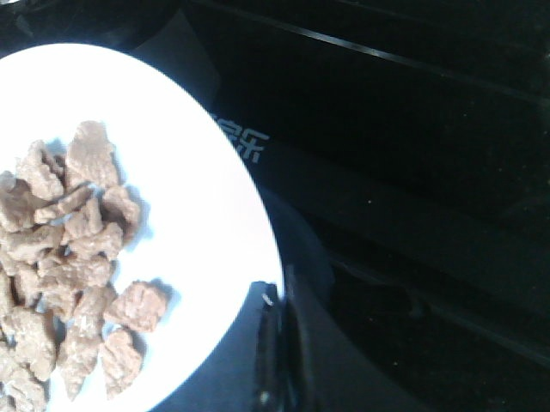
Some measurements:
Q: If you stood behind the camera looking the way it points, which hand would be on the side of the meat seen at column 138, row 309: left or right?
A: Left.
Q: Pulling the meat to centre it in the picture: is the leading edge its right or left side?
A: Right.
